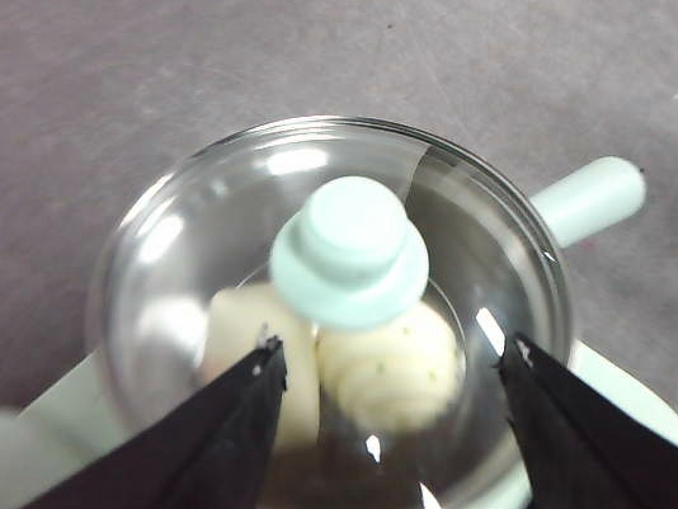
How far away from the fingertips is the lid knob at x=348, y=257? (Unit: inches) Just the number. 1.6
